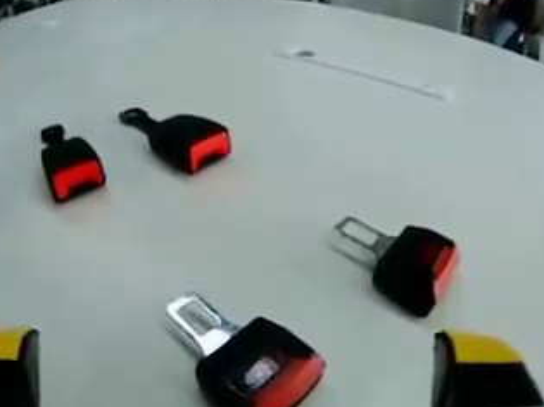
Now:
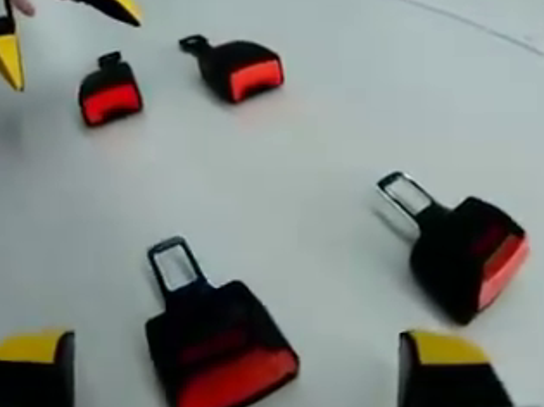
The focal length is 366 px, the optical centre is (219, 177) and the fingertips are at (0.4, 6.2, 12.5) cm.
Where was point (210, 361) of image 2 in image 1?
[259, 381]
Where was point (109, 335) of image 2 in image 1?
[151, 384]
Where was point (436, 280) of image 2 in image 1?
[396, 290]
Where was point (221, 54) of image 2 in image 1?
[169, 127]
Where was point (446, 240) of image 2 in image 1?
[398, 260]
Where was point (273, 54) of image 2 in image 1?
[221, 126]
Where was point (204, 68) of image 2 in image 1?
[153, 140]
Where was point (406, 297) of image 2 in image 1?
[376, 306]
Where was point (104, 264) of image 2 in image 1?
[123, 323]
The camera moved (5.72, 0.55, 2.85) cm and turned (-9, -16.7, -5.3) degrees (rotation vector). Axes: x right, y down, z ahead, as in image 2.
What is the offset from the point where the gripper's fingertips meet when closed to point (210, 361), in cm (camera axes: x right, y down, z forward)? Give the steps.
In image 1: (259, 381)
Lens distortion: noticeable, but triangulation still works here
With the camera's turn undone = (259, 381) rotated by (9, 16.7, 5.3) degrees = (349, 329)
Disparity in x = 349 - 210 = 139 px
Pixels from centre = 349 - 219 = 130 px
Depth = (focal length * move right - pixels from centre * move ahead) / disparity = (366 * 5.72 - 130 * 2.85) / 139 = (2093.52 - 370.5) / 139 = 1723.02 / 139 = 12.4 cm
Right of the camera ≈ -0.4 cm
Down from the camera ≈ 6.9 cm
Offset = (right, down, depth) - fingertips = (-0.4, 6.9, 12.4) - (0.4, 6.2, 12.5) = (-0.8, 0.7, -0.1) cm
Is that point where the fingertips would close? yes
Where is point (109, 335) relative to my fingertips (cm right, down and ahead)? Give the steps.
In image 1: (151, 384)
Lens distortion: noticeable, but triangulation still works here
With the camera's turn undone = (151, 384) rotated by (9, 16.7, 5.3) degrees = (245, 309)
Disparity in x = 245 - 109 = 136 px
Pixels from centre = 245 - 219 = 26 px
Depth = (focal length * move right - pixels from centre * move ahead) / disparity = (366 * 5.72 - 26 * 2.85) / 136 = (2093.52 - 74.1) / 136 = 2019.42 / 136 = 14.8 cm
Right of the camera ≈ -5.0 cm
Down from the camera ≈ 7.1 cm
Offset = (right, down, depth) - fingertips = (-5.0, 7.1, 14.8) - (0.4, 6.2, 12.5) = (-5.4, 0.9, 2.3) cm
Is that point where the fingertips would close? no
